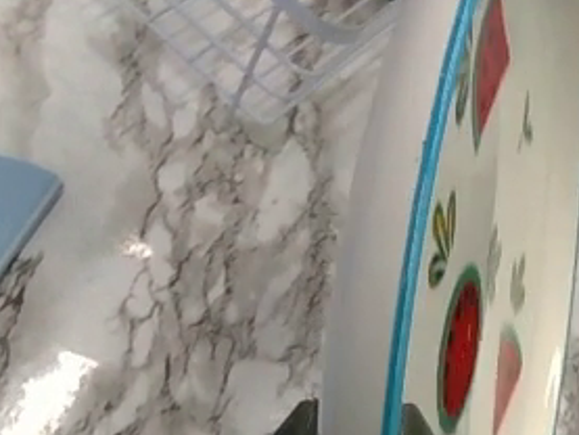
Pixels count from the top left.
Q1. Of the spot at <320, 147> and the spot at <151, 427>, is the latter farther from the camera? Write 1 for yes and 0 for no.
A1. 0

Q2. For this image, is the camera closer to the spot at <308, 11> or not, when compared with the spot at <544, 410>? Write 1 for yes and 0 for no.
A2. 0

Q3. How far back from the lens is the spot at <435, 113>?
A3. 0.114 metres

